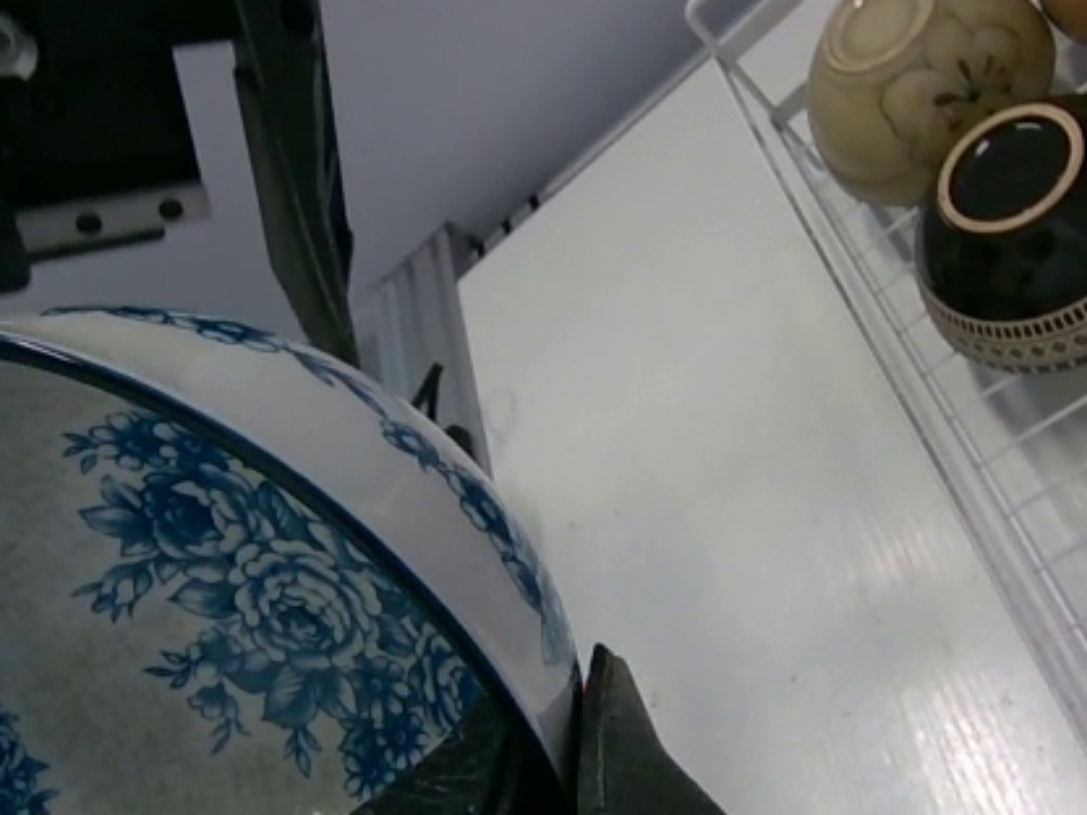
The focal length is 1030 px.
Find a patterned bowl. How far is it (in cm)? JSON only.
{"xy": [126, 578], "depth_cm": 16.2}
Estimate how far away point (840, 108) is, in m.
0.458
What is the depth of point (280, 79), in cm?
22.1
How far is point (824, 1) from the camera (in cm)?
61.9
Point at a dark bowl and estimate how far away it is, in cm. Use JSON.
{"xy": [1067, 212], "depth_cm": 36.4}
